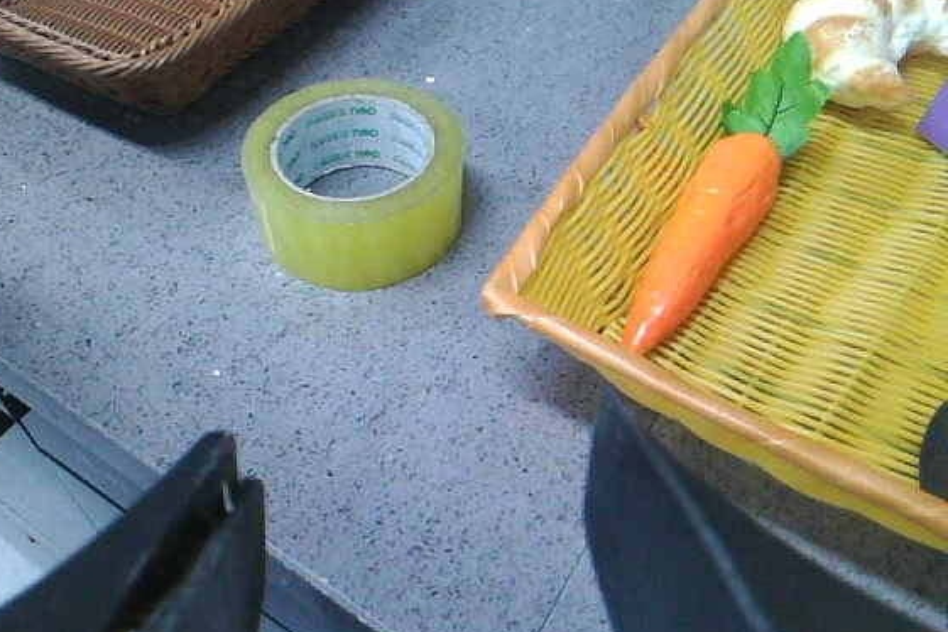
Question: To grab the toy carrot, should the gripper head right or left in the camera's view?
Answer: right

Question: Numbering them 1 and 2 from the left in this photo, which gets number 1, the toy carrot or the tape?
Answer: the tape

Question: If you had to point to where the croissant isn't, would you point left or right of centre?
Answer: left

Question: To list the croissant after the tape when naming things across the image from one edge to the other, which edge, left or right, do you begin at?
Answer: left

